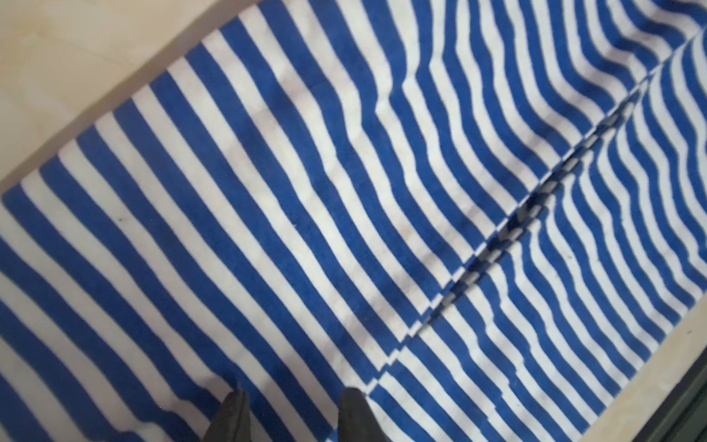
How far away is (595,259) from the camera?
157mm

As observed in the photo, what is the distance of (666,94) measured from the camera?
5.78 inches

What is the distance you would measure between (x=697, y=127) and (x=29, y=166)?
8.42 inches

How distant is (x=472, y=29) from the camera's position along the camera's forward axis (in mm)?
102

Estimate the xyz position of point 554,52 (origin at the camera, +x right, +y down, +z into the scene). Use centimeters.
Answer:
(5.7, -4.6, 11.8)

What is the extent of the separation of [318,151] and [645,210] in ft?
0.44

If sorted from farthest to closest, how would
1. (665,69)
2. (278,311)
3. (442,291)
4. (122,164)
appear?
(665,69)
(442,291)
(278,311)
(122,164)

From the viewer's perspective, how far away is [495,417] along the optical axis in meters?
0.15

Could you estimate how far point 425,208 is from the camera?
0.11 metres

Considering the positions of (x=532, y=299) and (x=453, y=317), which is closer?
(x=453, y=317)

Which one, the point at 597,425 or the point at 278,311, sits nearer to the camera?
the point at 278,311

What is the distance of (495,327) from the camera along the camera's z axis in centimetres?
14.1

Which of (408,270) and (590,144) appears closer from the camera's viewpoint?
(408,270)

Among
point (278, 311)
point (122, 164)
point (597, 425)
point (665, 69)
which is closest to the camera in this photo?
point (122, 164)

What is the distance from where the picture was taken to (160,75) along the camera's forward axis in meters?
0.07

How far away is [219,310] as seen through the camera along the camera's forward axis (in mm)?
90

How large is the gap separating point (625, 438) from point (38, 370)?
0.25m

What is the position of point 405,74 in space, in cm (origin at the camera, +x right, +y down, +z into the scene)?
(1.2, -3.4, 9.5)

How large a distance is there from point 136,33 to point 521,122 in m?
0.11

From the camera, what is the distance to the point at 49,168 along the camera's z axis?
65 millimetres

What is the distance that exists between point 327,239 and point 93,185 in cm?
5.7

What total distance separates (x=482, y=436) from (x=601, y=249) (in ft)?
0.26

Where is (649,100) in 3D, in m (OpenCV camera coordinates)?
(0.098, -0.039, 0.143)
